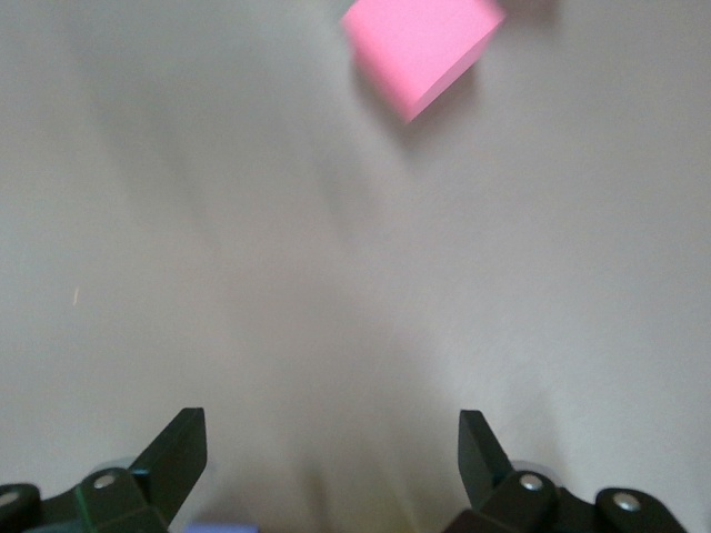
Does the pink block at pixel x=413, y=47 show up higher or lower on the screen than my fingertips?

higher

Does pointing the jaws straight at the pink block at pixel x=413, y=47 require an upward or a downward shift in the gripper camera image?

up

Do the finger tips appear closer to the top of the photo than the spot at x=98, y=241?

no

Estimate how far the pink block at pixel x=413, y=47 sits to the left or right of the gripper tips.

right by 40 millimeters

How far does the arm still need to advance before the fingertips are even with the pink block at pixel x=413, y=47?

approx. 81 millimeters

